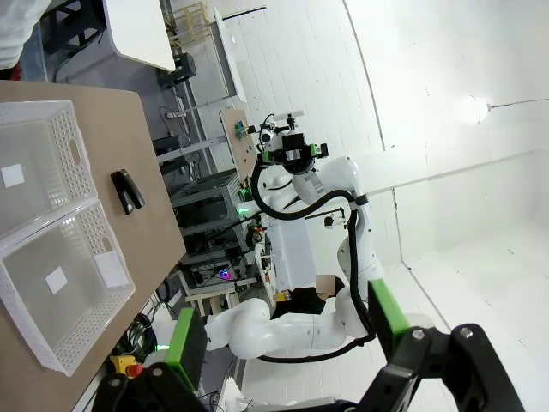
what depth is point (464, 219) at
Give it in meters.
4.11 m
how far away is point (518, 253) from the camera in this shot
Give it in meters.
3.37 m
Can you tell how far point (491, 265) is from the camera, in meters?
3.44 m
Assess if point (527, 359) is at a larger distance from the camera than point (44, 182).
yes
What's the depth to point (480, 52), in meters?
3.32 m
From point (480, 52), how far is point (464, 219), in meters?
2.49 m
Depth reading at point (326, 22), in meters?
3.45 m
